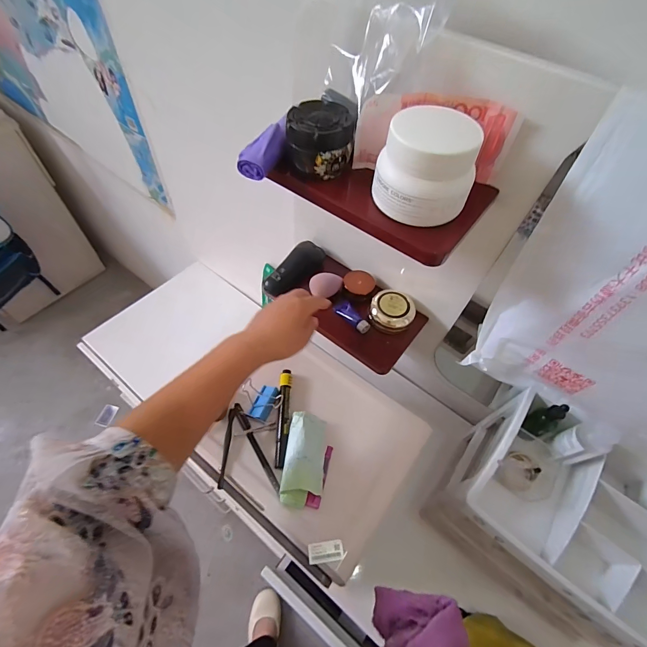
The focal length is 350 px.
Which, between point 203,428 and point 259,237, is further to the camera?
point 259,237

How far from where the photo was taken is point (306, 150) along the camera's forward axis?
13.26 inches

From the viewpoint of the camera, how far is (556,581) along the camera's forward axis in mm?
421

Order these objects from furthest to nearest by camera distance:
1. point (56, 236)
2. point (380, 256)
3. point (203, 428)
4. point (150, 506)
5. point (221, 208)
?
point (56, 236) > point (221, 208) > point (380, 256) > point (203, 428) > point (150, 506)

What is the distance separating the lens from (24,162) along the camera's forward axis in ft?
4.433

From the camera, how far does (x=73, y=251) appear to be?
1680mm

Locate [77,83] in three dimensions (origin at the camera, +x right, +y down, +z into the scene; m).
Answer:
(-0.773, -0.752, 1.094)

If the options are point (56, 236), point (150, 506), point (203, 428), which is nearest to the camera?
point (150, 506)

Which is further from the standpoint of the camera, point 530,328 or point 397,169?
point 530,328

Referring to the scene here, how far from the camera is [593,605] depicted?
406mm

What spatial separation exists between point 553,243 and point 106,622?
47.9 centimetres

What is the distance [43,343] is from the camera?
164.4 cm

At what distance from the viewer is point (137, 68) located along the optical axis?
74.9cm

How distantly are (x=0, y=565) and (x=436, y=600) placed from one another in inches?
13.76

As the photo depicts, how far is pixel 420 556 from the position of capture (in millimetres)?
642

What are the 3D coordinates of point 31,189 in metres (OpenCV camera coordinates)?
(-1.190, -0.546, 1.421)

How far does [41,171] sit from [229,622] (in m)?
1.791

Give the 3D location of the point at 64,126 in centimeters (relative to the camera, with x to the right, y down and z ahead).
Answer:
(-86.5, -66.0, 116.6)

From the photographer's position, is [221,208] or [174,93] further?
[221,208]

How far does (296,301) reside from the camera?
436 millimetres

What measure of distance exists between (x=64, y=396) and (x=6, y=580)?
62.85 inches

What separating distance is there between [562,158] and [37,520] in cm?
51.4

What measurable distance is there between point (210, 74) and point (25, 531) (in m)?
0.950
